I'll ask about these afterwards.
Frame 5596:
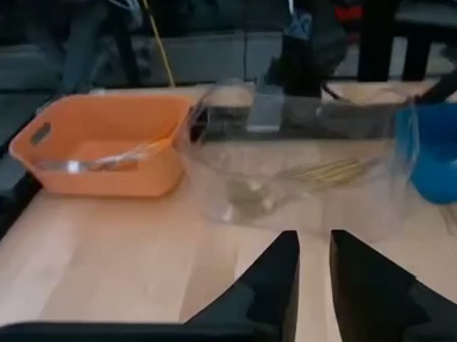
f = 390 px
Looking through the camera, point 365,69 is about 88cm away.
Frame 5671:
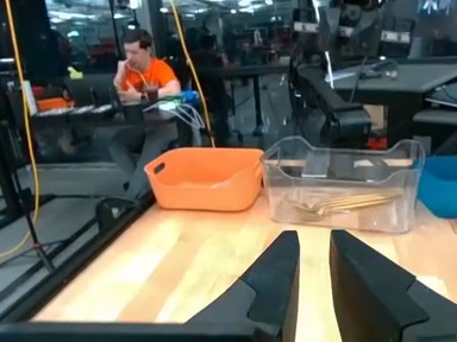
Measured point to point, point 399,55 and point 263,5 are 316cm apart.
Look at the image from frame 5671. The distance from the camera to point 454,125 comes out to 94cm.
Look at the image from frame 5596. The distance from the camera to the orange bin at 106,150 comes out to 61cm.
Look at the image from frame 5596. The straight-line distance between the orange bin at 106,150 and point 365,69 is 61cm.
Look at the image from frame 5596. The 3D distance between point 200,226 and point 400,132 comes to 26cm.
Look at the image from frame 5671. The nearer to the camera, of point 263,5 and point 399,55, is point 399,55.
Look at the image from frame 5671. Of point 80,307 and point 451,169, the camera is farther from point 451,169.
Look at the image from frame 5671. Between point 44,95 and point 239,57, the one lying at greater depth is point 239,57.
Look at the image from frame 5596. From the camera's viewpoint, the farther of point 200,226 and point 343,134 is point 343,134.
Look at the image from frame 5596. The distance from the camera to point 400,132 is 43cm.
